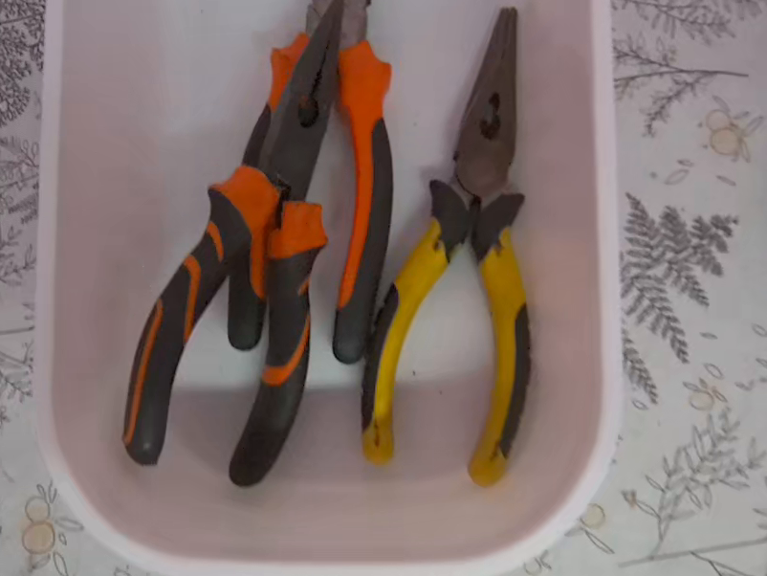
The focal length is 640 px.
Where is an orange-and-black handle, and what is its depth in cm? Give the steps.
Position in the image: (242, 202)
Endpoints: (126, 447), (259, 171)
Apparent size = √((259 − 126)² + (447 − 171)²) = 306 px
Physical size ≈ 9.3 cm
Depth = focal length × physical size / apparent size = 640 × 9.3 / 306 = 19.5 cm
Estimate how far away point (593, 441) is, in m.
0.171
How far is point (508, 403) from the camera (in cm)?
21.6
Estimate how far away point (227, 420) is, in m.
0.236
